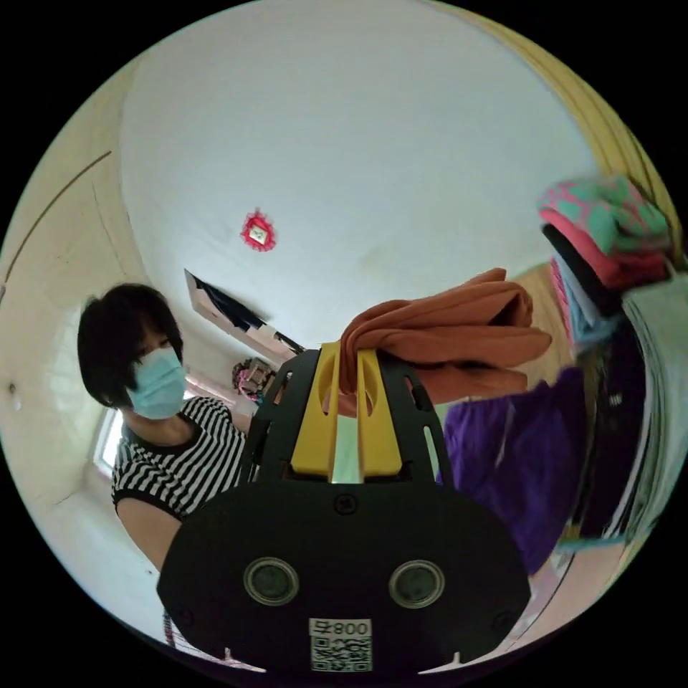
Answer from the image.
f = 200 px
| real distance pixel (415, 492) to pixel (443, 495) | 0.9 cm |
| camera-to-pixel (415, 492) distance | 4.7 cm |
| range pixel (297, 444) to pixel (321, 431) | 1.0 cm |
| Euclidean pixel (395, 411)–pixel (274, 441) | 4.8 cm |
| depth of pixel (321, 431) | 7.0 cm |
